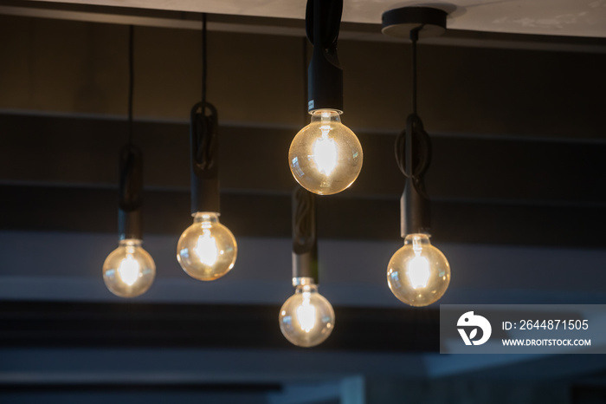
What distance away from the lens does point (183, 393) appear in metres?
19.6

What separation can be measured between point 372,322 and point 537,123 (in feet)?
23.9

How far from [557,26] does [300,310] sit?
1101mm

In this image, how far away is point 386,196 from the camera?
6.85 metres

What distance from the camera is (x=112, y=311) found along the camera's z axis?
1086 centimetres

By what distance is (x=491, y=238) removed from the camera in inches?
330

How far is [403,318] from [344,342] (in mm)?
1898

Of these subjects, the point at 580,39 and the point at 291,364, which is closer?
the point at 580,39

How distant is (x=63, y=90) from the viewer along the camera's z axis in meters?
5.13

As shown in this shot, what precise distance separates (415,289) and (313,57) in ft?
3.28

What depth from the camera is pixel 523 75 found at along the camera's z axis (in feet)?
18.1

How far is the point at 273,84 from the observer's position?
535 centimetres

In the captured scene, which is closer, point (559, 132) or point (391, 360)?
point (559, 132)

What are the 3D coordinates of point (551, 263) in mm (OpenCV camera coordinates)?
(1541, 385, 8817)

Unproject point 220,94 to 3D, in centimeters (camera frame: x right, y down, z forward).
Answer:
(-31, -40, 532)

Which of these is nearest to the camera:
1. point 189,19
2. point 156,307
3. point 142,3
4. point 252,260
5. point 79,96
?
point 142,3

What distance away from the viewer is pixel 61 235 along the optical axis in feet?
26.7

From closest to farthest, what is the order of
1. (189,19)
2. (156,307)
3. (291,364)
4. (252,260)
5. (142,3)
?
(142,3) < (189,19) < (252,260) < (156,307) < (291,364)

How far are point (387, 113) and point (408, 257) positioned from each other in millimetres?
2134

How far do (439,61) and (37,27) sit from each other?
1.51 meters

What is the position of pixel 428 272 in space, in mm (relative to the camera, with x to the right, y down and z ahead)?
(292, 165, 3314)

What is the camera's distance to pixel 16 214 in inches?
304

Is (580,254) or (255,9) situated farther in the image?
(580,254)
